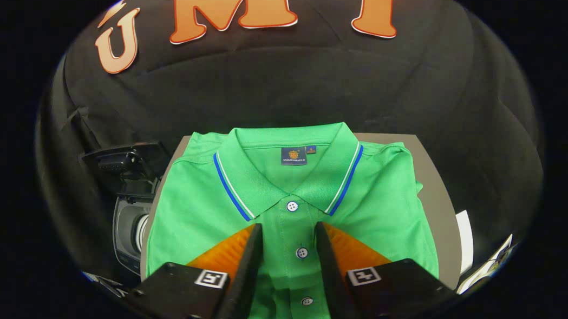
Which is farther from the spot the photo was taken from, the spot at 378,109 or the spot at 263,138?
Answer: The spot at 378,109.
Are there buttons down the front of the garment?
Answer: Yes, there are buttons down its front.
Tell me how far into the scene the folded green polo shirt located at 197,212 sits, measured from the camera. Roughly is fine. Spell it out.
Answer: One hundred sixty-three millimetres.
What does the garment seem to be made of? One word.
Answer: Fabric
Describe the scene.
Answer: A green polo shirt with blue and white stripes on its collar lies on a flat grey-brown board, with dark fabric behind it. Large orange letters are partly visible at the top, and a dark device sits to the left. Two dark gripper fingers with orange parts and square black-and-white markers reach in from the bottom.
